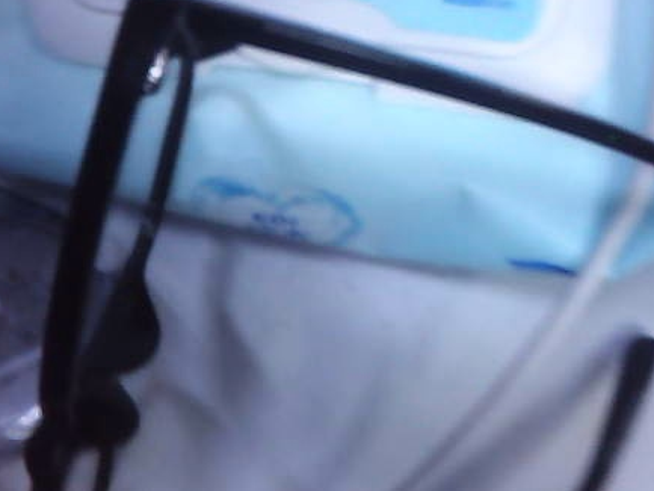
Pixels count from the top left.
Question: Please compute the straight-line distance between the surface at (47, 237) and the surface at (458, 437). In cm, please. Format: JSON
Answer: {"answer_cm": 11.4}

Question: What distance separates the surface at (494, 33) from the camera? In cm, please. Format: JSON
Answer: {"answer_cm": 12.6}

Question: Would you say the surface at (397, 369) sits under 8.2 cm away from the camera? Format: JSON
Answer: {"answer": false}

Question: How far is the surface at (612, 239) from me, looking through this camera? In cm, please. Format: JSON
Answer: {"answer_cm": 12.7}

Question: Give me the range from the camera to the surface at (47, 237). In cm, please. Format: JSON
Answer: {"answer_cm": 17.8}

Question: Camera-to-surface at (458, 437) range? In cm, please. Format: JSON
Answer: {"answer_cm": 16.1}

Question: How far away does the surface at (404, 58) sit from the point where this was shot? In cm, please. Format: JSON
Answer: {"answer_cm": 12.9}

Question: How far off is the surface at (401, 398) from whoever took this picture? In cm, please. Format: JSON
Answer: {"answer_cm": 16.4}

